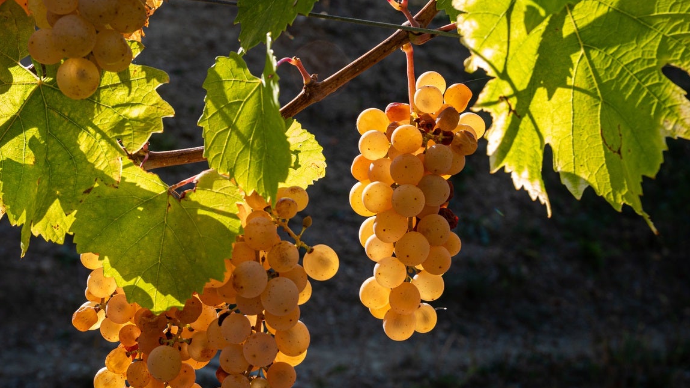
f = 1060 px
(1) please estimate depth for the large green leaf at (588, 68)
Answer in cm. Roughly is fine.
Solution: 41cm
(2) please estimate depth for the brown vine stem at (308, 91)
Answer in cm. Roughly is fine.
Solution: 42cm
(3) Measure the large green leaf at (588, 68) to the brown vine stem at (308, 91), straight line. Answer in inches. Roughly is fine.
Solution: 4in
